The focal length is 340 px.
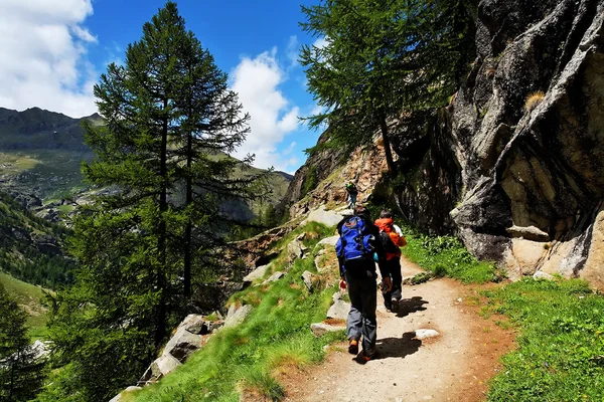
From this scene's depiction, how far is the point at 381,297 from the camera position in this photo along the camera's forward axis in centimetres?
990

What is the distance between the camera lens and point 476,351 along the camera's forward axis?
6.25 meters

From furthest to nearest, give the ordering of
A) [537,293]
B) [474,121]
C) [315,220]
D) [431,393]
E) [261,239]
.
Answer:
[261,239] > [315,220] > [474,121] > [537,293] > [431,393]

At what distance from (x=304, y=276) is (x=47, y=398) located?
11819mm

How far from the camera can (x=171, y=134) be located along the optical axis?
53.7 feet

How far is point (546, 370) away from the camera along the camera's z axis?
486cm

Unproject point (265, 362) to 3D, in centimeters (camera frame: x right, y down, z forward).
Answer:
(-73, 322, 670)

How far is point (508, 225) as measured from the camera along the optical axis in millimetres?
10258

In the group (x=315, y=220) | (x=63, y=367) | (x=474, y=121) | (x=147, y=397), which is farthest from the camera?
(x=315, y=220)

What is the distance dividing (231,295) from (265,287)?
2.73 metres

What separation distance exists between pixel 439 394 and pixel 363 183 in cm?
2440

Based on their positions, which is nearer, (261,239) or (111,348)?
(111,348)

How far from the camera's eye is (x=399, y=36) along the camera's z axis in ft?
45.1

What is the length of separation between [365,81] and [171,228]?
10.8 metres

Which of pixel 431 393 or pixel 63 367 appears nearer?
pixel 431 393

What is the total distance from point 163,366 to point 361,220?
9028 mm

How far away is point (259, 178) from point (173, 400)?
12.4 meters

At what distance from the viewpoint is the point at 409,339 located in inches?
282

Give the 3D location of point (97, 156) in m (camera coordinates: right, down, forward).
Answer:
(-9.40, -2.06, 15.46)

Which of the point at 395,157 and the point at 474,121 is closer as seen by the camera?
the point at 474,121

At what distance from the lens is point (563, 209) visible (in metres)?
9.02

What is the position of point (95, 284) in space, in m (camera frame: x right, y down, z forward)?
(-8.66, 3.52, 14.10)

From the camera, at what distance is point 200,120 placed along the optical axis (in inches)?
674
